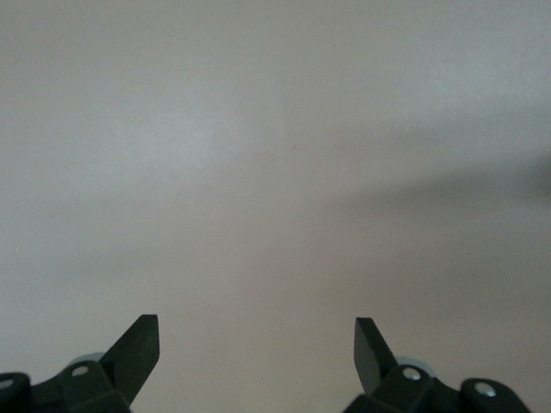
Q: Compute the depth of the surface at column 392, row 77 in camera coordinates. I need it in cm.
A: 47.4 cm.
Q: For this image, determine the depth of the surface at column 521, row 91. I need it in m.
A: 0.465 m.
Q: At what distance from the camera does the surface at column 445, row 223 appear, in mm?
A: 513 mm.
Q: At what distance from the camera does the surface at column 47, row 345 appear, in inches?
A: 24.2 in.
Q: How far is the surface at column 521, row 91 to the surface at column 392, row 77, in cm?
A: 18.1 cm.
